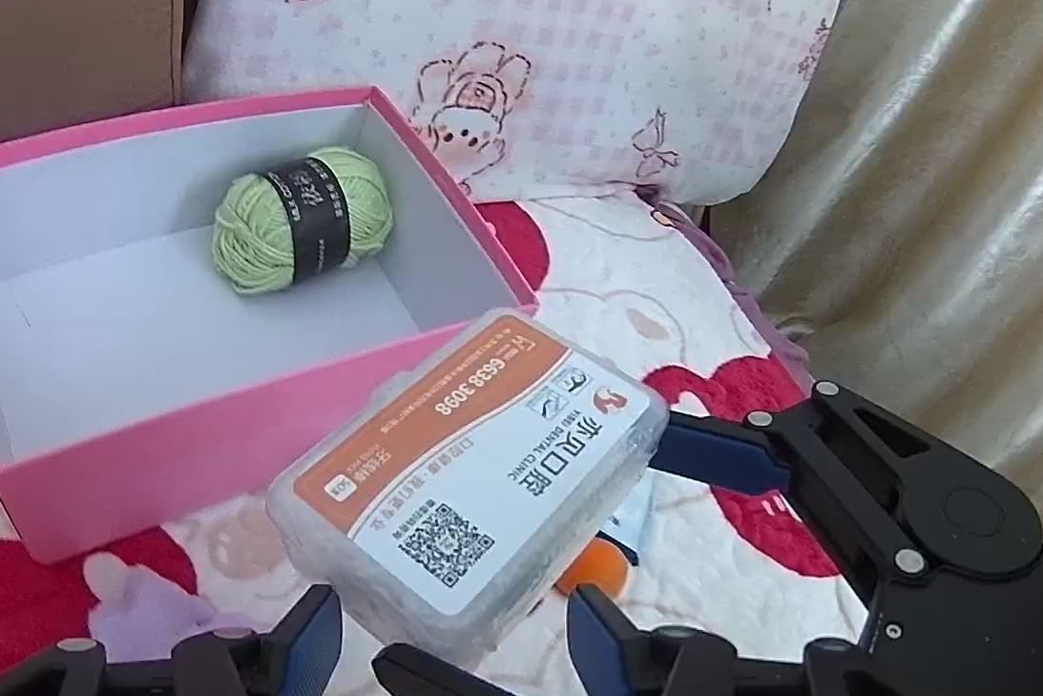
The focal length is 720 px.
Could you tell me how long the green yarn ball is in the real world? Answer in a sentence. Measured end to end, the green yarn ball is approximately 12.1 cm.
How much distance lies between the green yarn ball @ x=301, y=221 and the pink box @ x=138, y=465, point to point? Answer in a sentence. A string stretched from the green yarn ball to the pink box would measure 19.3 cm.
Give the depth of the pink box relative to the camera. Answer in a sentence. The pink box lies at roughly 29.1 cm from the camera.
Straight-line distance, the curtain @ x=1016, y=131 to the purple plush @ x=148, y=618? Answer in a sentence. The straight-line distance between the curtain and the purple plush is 92.9 cm.
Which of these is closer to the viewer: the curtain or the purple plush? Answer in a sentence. Of the curtain and the purple plush, the shallower in depth is the purple plush.
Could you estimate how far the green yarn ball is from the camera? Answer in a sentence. The camera is separated from the green yarn ball by 41.4 cm.
